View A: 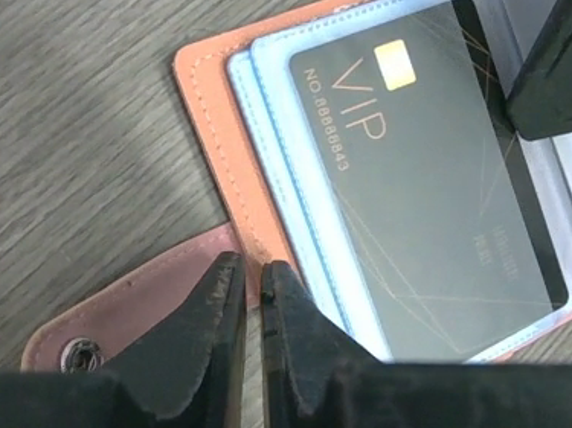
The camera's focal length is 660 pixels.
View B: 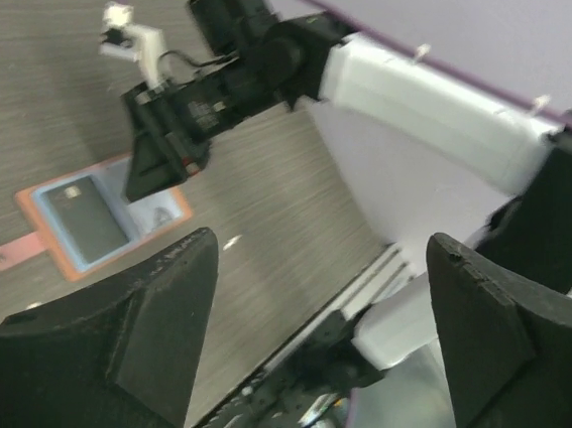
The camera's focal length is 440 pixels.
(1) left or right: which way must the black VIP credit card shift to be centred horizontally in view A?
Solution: left
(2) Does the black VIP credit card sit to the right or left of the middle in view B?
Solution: left
